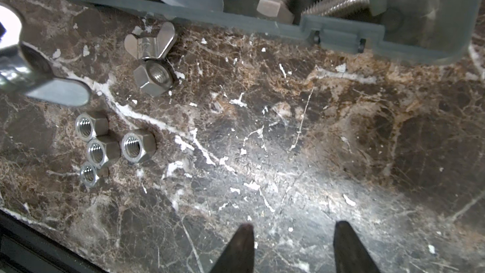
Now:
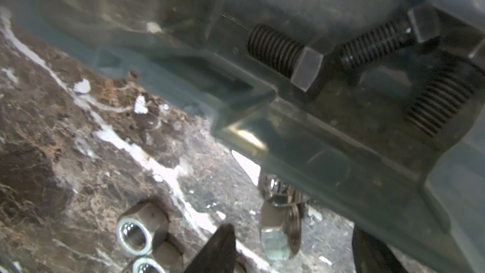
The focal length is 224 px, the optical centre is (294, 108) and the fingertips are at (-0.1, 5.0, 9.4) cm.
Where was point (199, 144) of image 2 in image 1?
[116, 60]
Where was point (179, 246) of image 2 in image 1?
[116, 137]
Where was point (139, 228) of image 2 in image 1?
[86, 119]
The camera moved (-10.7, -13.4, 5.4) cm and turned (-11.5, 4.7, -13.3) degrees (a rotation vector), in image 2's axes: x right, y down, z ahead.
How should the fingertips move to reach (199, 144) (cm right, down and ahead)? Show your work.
Match in image 1: (116, 60)
Lens distortion: small
With the camera's turn undone = (116, 60) rotated by (11.5, -4.7, 13.3) degrees = (90, -46)
Parallax in y = -46 - 144 = -190 px
Pixels from centre = -46 - 108 = -154 px
Depth = (focal length * move down - pixels from centre * move ahead) / parallax = (224 * (-13.4) - (-154) * 5.4) / (-190) = (-3001.6 - (-831.6)) / (-190) = -2170 / (-190) = 11.4 cm
Right of the camera = (x - centre x) * depth / focal length = (199 - 294) * 11.4 / 224 = -4.8 cm
Down from the camera = (y - centre y) * depth / focal length = (144 - 108) * 11.4 / 224 = 1.8 cm
Offset = (right, down, depth) - fingertips = (-4.8, 1.8, 11.4) - (-0.1, 5.0, 9.4) = (-4.7, -3.2, 2.0) cm
Is that point where the fingertips would close? no
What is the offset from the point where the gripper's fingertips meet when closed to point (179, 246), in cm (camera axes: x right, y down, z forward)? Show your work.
Match in image 1: (116, 137)
Lens distortion: small
With the camera's turn undone = (116, 137) rotated by (11.5, -4.7, 13.3) degrees = (85, 45)
Parallax in y = 45 - 246 = -201 px
Pixels from centre = 45 - 108 = -63 px
Depth = (focal length * move down - pixels from centre * move ahead) / parallax = (224 * (-13.4) - (-63) * 5.4) / (-201) = (-3001.6 - (-340.2)) / (-201) = -2661.4 / (-201) = 13.2 cm
Right of the camera ~ -6.8 cm
Down from the camera ~ 7.6 cm
Offset = (right, down, depth) - fingertips = (-6.8, 7.6, 13.2) - (-0.1, 5.0, 9.4) = (-6.7, 2.6, 3.8) cm
Is that point where the fingertips would close? no
